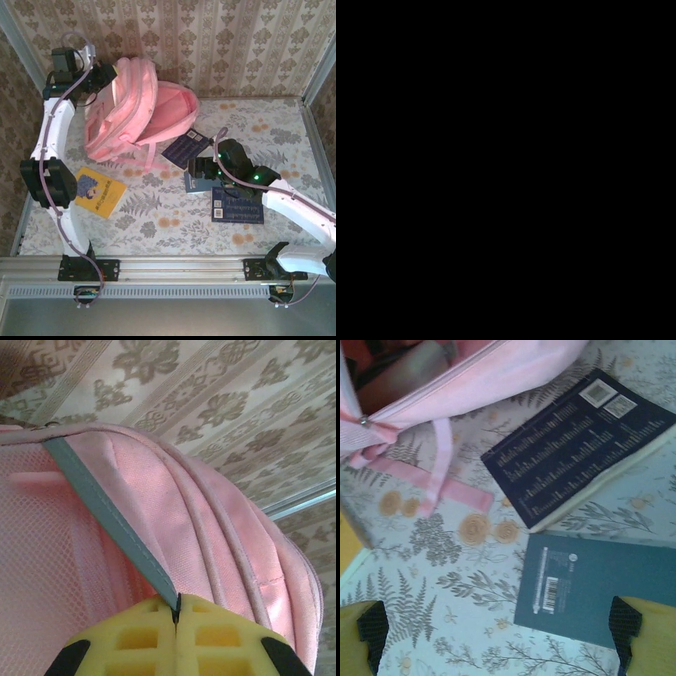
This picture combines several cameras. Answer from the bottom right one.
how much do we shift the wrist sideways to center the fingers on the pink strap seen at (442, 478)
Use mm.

Close to 67mm to the left.

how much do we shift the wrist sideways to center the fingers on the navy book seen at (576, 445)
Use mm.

Close to 93mm to the right.

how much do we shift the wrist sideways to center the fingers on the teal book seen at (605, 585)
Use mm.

Close to 98mm to the right.

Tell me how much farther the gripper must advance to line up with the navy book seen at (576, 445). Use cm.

Around 23.6cm to go.

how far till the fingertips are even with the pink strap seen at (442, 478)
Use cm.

Roughly 26.8cm.

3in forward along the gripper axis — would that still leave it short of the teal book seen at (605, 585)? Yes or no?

yes

